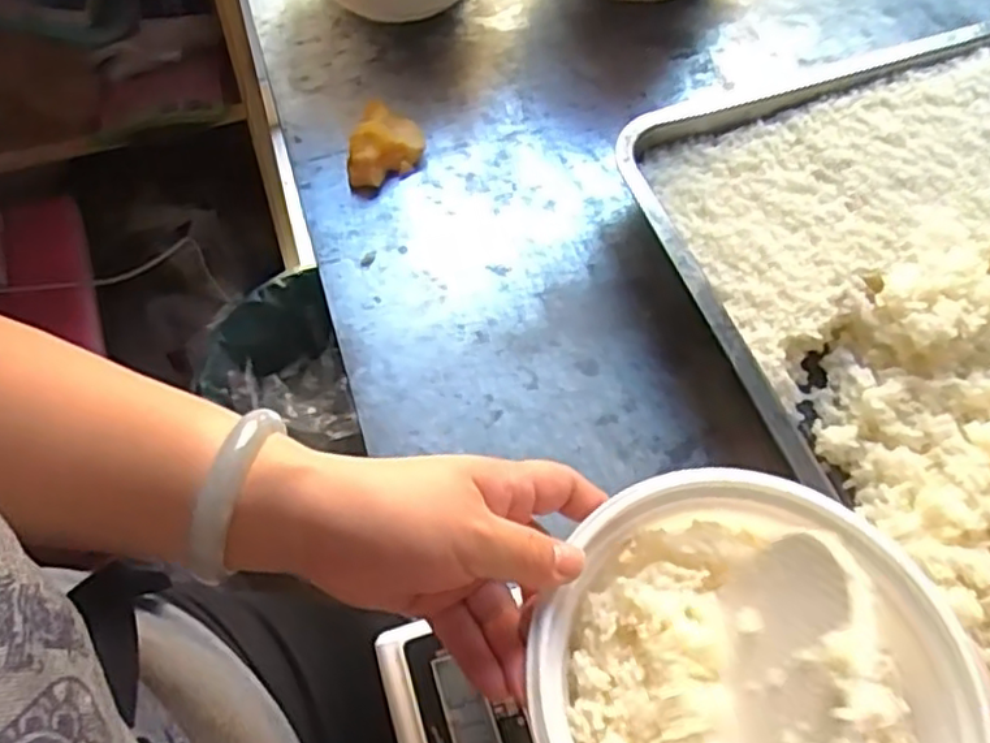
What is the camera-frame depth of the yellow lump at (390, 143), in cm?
56.1
